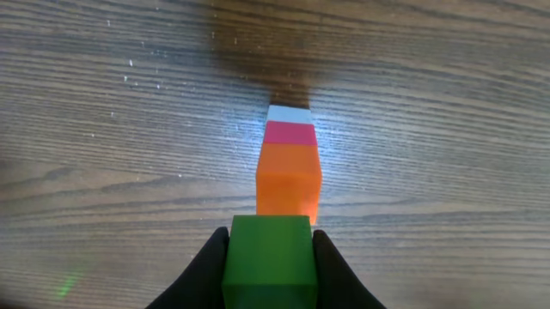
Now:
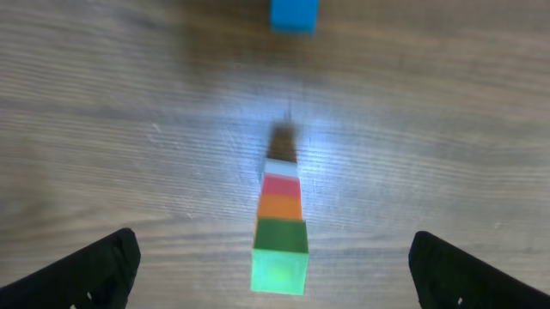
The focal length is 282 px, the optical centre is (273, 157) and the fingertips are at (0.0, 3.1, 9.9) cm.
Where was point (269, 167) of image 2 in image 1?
[273, 113]
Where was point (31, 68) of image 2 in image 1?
out of view
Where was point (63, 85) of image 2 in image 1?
[10, 7]
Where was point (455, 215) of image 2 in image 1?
[504, 175]
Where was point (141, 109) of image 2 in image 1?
[111, 40]
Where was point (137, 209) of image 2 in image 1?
[119, 170]
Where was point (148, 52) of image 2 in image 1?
out of view
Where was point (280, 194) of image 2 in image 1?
[288, 142]
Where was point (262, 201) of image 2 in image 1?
[263, 150]
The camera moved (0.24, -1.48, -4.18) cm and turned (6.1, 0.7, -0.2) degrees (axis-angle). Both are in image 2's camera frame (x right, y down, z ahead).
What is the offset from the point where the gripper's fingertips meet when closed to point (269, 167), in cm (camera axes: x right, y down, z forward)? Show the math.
Same point in image 1: (273, 113)
Lens distortion: small
With the camera's turn undone = (273, 113) rotated by (-6.1, -0.7, 0.2) degrees = (270, 143)
Shift in y = 143 − 167 = -24 px
Pixels from centre = 143 − 157 = -14 px
Depth = (focal length × move down − pixels from centre × move ahead) / shift = (282 × (-1.48) − (-14) × (-4.18)) / (-24) = (-417.36 − 58.52) / (-24) = -475.88 / (-24) = 19.8 cm
Right of the camera = (x − centre x) × depth / focal length = (269 − 273) × 19.8 / 282 = -0.3 cm
Down from the camera = (y − centre y) × depth / focal length = (167 − 157) × 19.8 / 282 = 0.7 cm
From the fingertips = (right, down, depth) − fingertips = (-0.3, 0.7, 19.8) − (0.0, 3.1, 9.9) = (-0.3, -2.4, 9.9) cm
Between the fingers? no
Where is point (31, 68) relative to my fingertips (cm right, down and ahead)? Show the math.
Same point in image 1: out of view, so can't triangulate
Estimated depth ≈ 20.0 cm
Right of the camera ≈ -17.4 cm
Down from the camera ≈ -6.4 cm
From the fingertips = (right, down, depth) − fingertips = (-17.4, -6.4, 20.0) − (0.0, 3.1, 9.9) = (-17.4, -9.5, 10.1) cm
Between the fingers? no
